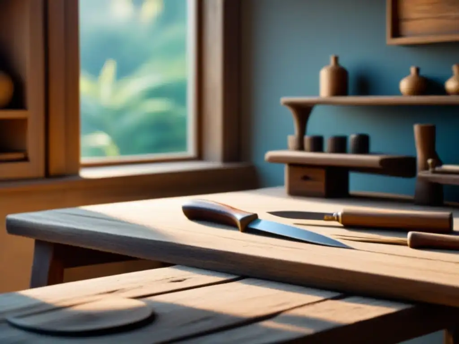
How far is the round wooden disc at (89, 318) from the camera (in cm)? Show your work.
Edges: (14, 326), (153, 309)
Real span ≈ 19.1 cm
Span in pixels = √((153 − 14)² + (326 − 309)²) = 140 px
Focal length ≈ 1170 px
Distance from the camera = focal length × real span ÷ span in pixels = 1170 × 19.1 ÷ 140 = 159.6 cm
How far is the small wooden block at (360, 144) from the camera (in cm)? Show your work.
Edges: (359, 133), (359, 153)
Real span ≈ 6.0 cm
Span in pixels = 153 − 133 = 20 px
Distance from the camera = focal length × real span ÷ span in pixels = 1170 × 6.0 ÷ 20 = 351.0 cm
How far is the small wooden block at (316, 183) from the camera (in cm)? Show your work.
Edges: (284, 179), (349, 183)
Real span ≈ 18.9 cm
Span in pixels = √((349 − 284)² + (183 − 179)²) = 65 px
Distance from the camera = focal length × real span ÷ span in pixels = 1170 × 18.9 ÷ 65 = 340.2 cm
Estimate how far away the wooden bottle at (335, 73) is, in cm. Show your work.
Edges: (333, 54), (333, 96)
Real span ≈ 13.6 cm
Span in pixels = 96 − 54 = 42 px
Distance from the camera = focal length × real span ÷ span in pixels = 1170 × 13.6 ÷ 42 = 378.9 cm
